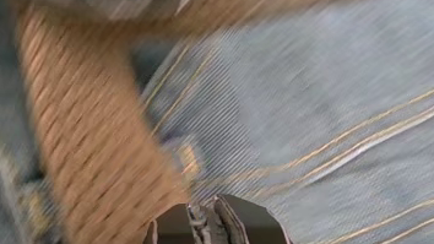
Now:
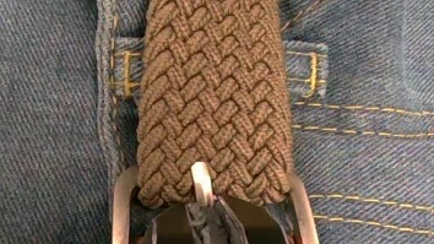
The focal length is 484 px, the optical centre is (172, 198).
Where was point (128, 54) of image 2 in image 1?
[35, 195]
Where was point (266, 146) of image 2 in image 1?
hidden
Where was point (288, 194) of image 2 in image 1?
out of view
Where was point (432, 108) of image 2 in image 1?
[291, 158]
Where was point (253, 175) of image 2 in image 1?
out of view
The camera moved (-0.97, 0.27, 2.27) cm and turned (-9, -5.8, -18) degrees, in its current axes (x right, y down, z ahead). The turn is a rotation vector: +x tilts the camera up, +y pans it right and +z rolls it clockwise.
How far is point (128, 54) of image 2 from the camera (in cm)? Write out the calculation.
Same point in image 1: (35, 195)
Lens distortion: small
With the camera's turn undone = (35, 195) rotated by (9, 5.8, 18) degrees = (103, 86)
Shift in y = 86 - 54 = 32 px
Pixels from centre = 86 - 198 = -112 px
Depth = (focal length × move down - pixels from centre × move ahead) / shift = (484 × 0.27 - (-112) × 2.27) / 32 = (130.68 - (-254.24)) / 32 = 384.92 / 32 = 12.0 cm
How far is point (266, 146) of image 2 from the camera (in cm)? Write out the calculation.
Same point in image 1: hidden, so can't triangulate
Depth ≈ 9.9 cm
